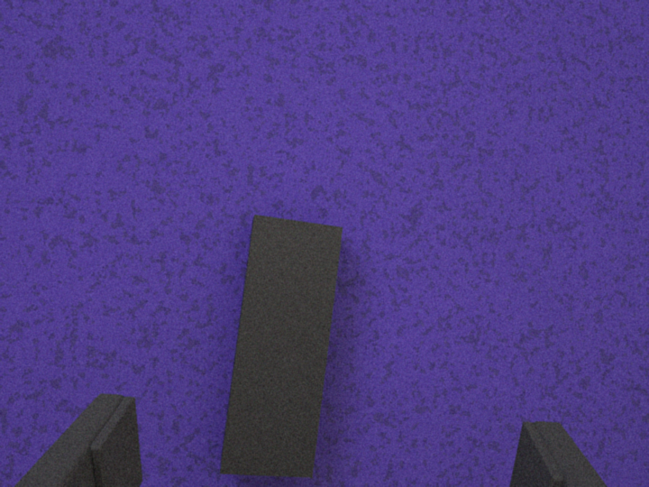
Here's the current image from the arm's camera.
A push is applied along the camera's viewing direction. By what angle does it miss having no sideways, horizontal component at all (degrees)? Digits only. 11
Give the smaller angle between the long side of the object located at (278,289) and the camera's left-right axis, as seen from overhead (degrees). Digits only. 83
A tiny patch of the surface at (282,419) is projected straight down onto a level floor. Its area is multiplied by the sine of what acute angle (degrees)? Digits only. 90
